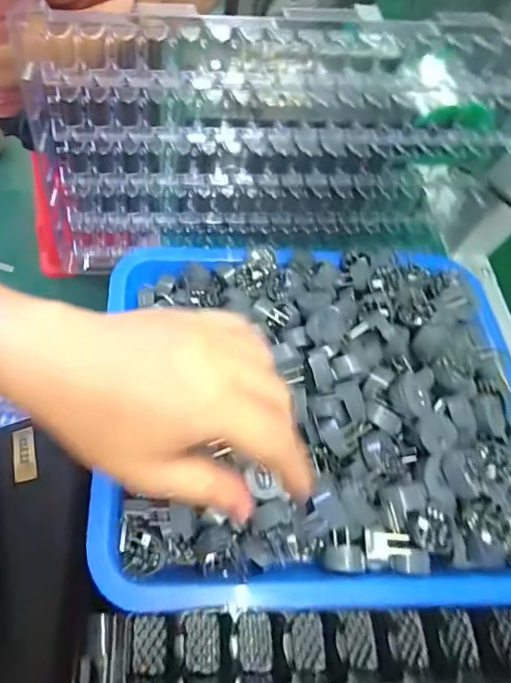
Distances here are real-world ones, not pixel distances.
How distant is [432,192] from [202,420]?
0.32m

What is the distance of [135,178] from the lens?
0.34 m

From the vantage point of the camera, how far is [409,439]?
37.7cm

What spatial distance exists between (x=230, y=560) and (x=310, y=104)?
0.31m

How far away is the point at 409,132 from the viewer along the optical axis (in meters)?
0.35

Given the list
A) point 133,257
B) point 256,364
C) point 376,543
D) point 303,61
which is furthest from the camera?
point 133,257

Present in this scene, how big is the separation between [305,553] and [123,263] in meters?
0.26

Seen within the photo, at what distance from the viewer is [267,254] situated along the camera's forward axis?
16.41 inches

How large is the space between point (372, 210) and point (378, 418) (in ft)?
0.59

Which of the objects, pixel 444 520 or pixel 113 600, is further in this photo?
pixel 444 520

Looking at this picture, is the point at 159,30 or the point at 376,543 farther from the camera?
the point at 376,543

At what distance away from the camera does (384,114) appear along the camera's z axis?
13.23 inches

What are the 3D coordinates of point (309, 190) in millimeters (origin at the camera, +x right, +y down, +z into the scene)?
(45, -129, 395)

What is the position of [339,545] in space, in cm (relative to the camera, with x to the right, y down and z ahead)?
(5.1, 12.7, 34.9)

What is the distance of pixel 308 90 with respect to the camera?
308 millimetres

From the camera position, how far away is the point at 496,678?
345 mm

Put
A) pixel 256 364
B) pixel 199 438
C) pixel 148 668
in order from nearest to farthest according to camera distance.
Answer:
pixel 199 438
pixel 256 364
pixel 148 668

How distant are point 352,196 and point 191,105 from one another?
0.557 feet

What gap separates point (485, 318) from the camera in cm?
41.2

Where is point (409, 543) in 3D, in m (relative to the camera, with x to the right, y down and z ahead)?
(0.096, 0.125, 0.358)

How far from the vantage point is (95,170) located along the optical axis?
338 millimetres

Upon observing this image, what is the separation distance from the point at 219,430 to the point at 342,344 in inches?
7.02

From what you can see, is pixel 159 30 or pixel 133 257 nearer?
pixel 159 30
